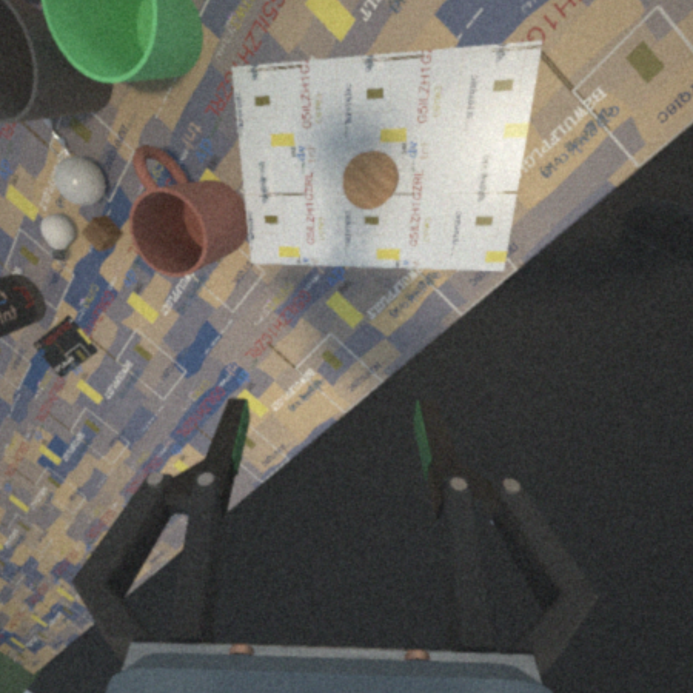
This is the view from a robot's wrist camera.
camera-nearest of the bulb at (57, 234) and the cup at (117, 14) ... The cup
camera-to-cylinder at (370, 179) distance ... 14 in
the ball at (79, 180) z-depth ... 16 in
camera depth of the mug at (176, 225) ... 16 in
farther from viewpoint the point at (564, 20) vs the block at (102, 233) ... The block at (102, 233)
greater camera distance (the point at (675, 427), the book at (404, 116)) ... The point at (675, 427)
